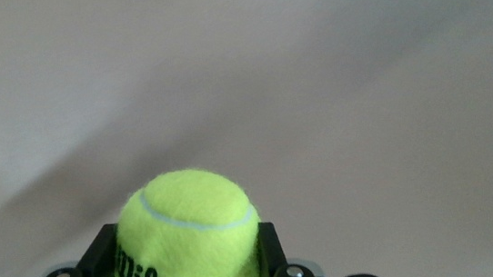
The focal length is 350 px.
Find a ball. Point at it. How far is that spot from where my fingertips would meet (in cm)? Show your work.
Where the fingertips would meet: at (188, 237), depth ≈ 16.4 cm
Ball: at (187, 267), depth ≈ 12.0 cm
Forward = object depth − fingertip depth = 12.0 − 16.4 = -4.4 cm
Right of the fingertips ≈ 0.3 cm
Down from the fingertips ≈ -0.5 cm
Total distance = √(forward² + right² + down²) = √((-4.4)² + 0.3² + (-0.5)²) = 4.4 cm
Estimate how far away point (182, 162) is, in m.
0.36
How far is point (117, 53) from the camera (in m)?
0.33
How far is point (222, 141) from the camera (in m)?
0.35
